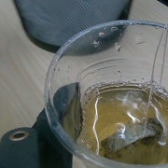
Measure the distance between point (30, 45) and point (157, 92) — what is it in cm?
26.0

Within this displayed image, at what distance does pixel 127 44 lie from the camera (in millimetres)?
115

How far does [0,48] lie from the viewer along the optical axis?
1.109ft

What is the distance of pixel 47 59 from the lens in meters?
0.324

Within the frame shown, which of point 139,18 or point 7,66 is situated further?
point 139,18

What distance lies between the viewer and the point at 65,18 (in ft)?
0.945

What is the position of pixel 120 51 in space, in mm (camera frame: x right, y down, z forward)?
(22, -19, 120)

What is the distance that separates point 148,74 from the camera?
0.129 m

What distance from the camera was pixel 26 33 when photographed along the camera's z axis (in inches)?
14.11

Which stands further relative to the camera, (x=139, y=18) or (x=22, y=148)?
(x=139, y=18)

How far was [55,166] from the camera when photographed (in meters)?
0.080

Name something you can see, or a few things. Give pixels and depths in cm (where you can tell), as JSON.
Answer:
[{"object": "cup", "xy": [140, 107], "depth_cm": 14.2}, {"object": "sunken tea bag", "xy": [128, 137]}, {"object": "mesh bin", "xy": [70, 0]}]

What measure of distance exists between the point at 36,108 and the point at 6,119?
0.115 ft

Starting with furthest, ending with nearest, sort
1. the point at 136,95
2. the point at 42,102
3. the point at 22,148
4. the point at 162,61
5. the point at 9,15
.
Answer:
the point at 9,15
the point at 42,102
the point at 136,95
the point at 162,61
the point at 22,148

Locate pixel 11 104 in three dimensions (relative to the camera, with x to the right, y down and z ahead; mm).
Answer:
(-89, 25, 270)

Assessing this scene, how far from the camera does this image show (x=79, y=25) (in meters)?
0.296

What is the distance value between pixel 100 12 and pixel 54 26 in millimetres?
69

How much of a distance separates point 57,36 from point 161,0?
1713mm
